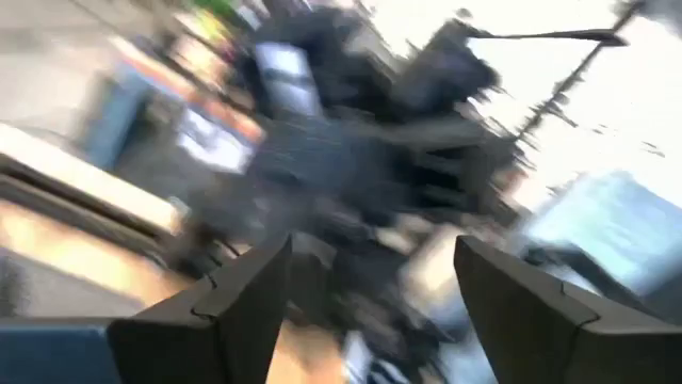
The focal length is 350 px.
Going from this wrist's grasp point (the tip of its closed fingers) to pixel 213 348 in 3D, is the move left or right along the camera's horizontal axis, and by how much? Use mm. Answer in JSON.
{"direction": "left", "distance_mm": 31}

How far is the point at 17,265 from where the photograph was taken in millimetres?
341

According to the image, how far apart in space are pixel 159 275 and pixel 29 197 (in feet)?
0.790

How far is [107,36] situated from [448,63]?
14.841ft

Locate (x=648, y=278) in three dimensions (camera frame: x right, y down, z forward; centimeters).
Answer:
(150.4, 41.2, 168.2)

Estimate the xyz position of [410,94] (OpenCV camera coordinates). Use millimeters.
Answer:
(44, -65, 223)

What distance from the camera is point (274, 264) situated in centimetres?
8.4

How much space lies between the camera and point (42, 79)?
2.387 metres

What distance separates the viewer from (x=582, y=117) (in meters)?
2.844

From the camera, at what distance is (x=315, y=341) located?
71.6 centimetres

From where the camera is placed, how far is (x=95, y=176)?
715 mm

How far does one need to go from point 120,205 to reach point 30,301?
0.407 m

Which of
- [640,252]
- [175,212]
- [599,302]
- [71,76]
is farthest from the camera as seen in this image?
[71,76]

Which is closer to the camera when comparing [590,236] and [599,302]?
[599,302]

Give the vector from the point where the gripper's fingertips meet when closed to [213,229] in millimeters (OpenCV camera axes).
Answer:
(-242, 43, 509)

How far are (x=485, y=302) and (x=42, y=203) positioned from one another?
2.385ft

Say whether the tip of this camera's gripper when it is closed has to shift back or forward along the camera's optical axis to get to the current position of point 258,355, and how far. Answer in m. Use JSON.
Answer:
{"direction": "back", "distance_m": 0.034}

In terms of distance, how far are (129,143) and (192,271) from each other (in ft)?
6.240

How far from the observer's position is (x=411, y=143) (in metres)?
0.180

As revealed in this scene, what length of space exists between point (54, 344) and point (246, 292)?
1.38 inches

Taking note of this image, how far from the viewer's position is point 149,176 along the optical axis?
203.9 centimetres

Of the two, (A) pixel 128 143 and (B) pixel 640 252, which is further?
(A) pixel 128 143

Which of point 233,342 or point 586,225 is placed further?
point 586,225

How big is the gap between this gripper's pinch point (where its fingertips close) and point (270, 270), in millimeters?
39

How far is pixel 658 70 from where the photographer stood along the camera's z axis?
261.0 cm

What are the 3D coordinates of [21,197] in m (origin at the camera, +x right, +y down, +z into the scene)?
(-0.522, 0.004, 0.555)

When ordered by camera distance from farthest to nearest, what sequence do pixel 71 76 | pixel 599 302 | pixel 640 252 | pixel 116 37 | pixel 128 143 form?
pixel 116 37
pixel 71 76
pixel 128 143
pixel 640 252
pixel 599 302
